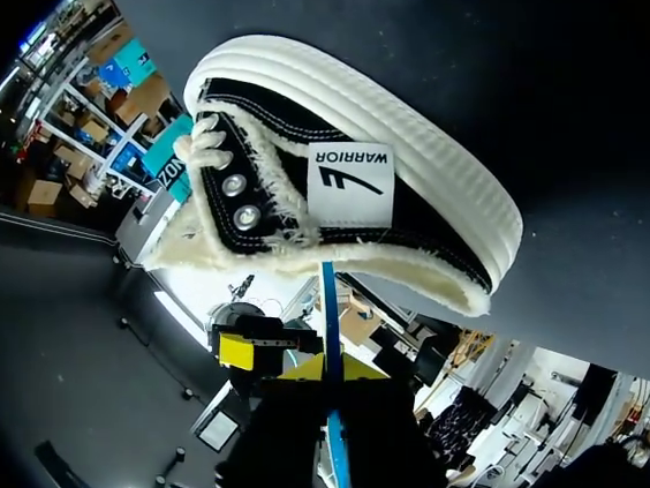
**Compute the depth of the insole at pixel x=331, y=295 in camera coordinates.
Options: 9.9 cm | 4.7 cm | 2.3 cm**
9.9 cm

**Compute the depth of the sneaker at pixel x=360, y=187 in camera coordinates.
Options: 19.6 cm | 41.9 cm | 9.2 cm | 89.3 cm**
9.2 cm

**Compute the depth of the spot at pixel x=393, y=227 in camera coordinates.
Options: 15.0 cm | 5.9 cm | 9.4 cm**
9.4 cm

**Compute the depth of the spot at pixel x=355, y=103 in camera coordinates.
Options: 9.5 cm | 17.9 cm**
9.5 cm

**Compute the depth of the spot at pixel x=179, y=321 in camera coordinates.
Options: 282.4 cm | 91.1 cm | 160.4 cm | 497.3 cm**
282.4 cm

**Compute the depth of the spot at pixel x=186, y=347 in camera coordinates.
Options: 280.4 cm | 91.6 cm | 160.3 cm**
280.4 cm

